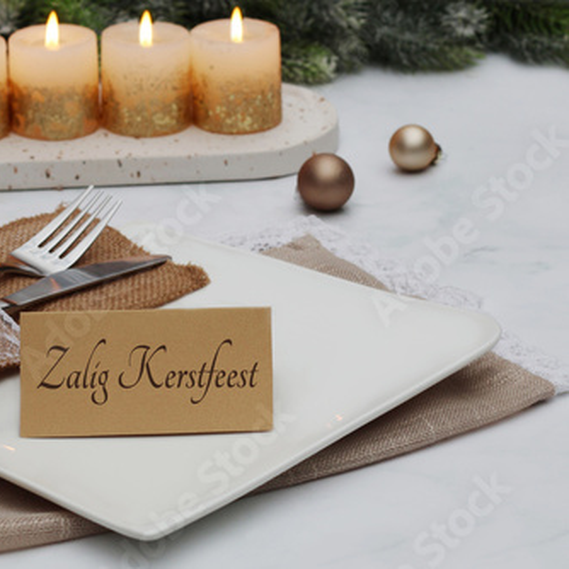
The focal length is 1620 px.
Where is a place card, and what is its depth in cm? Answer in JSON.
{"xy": [145, 372], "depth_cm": 67.5}
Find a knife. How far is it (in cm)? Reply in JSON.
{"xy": [77, 280], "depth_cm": 77.1}
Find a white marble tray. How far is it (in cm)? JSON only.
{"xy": [103, 154], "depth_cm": 99.3}
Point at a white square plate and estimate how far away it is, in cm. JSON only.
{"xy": [220, 469], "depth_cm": 64.6}
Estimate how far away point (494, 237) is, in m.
0.919
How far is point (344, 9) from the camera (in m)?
1.197
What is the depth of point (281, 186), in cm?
99.9
